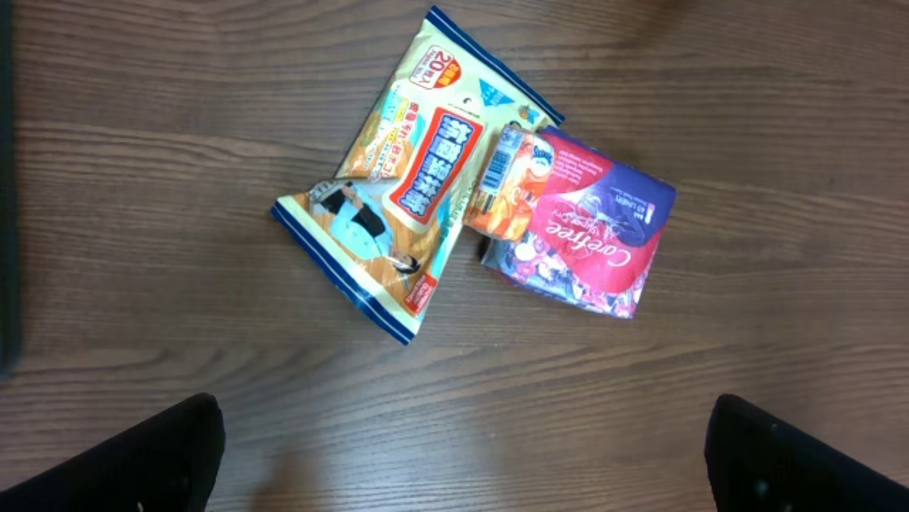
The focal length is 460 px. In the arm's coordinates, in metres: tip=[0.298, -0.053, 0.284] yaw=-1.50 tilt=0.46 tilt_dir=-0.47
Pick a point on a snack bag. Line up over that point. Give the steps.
Snack bag: at (374, 222)
Going straight down, the gripper lands at: (368, 282)
Error right in the picture ≈ 0.005 m
Error up in the picture ≈ 0.043 m
Picture right, in the arm's axes = (cos(yaw), sin(yaw)) = (cos(-1.50), sin(-1.50)) = (0.071, -0.997)
Picture up, in the arm's axes = (-sin(yaw), cos(yaw)) = (0.997, 0.071)
Move = error right × picture right + error up × picture up = 0.005 × (0.071, -0.997) + 0.043 × (0.997, 0.071) = (0.043, -0.002) m
Target = tip + move = (0.298, -0.053) + (0.043, -0.002) = (0.341, -0.055) m
Distance to move = √(0.043² + (-0.002)²) = 0.043 m
Lined up before moving (within 0.02 m)? 0.043 ≥ 0.02, so no
